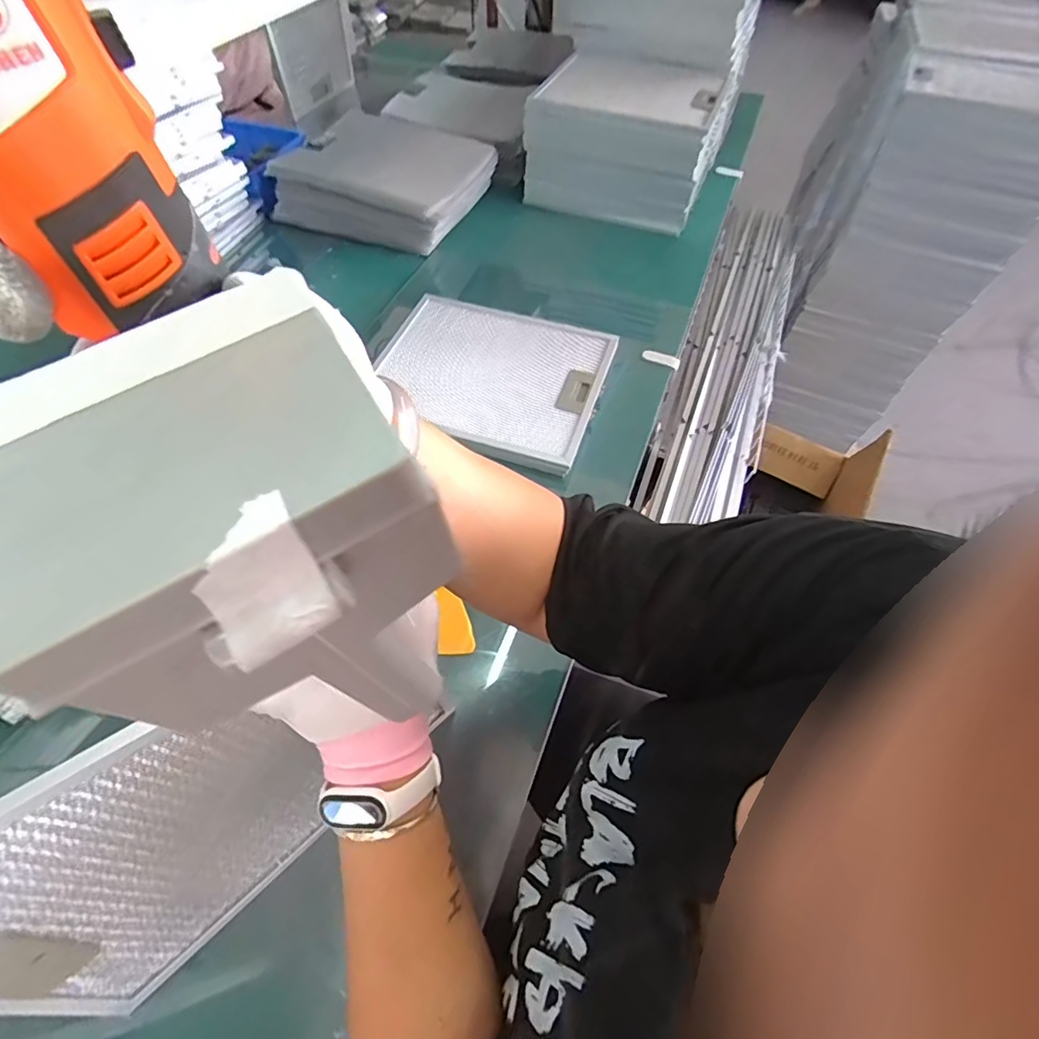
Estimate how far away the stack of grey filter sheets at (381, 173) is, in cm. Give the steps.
Edge pixels: (272, 160), (473, 208)
Physical span ≈ 40.9 cm
Apparent span = sqrt((473 - 272)^2 + (208 - 160)^2) = 207 px
Focal length ≈ 520 px
Distance from the camera = focal length * physical span / apparent span = 520 * 40.9 / 207 = 102.7 cm
